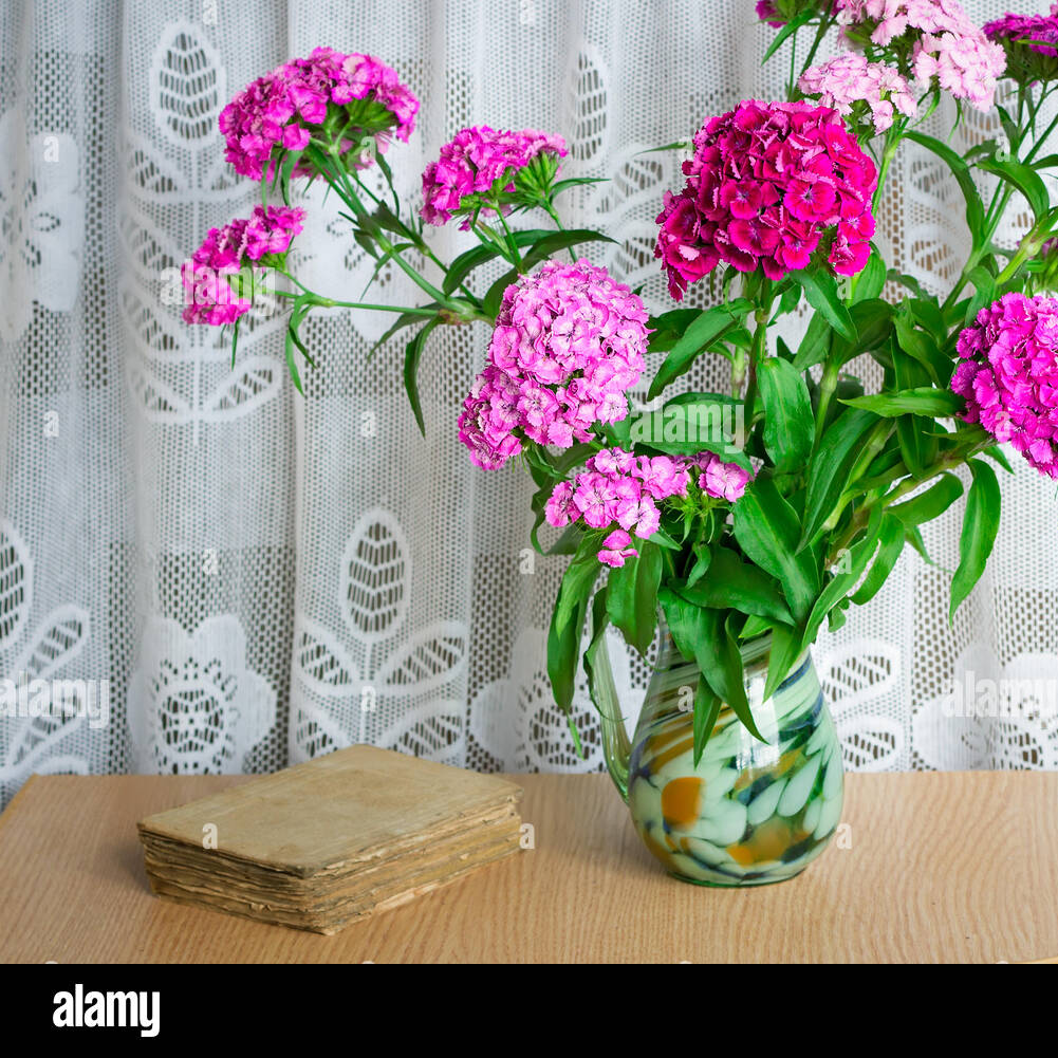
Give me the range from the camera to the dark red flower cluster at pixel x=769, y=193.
Roughly 83.2 centimetres from the viewpoint.

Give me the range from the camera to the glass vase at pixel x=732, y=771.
Roughly 98.2 centimetres from the viewpoint.

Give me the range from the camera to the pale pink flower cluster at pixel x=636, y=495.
Roughly 87.6 centimetres from the viewpoint.

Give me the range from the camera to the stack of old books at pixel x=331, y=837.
Roughly 100.1 centimetres from the viewpoint.

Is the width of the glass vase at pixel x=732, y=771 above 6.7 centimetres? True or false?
True

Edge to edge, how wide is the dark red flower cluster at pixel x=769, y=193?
Probably around 9.6 centimetres.

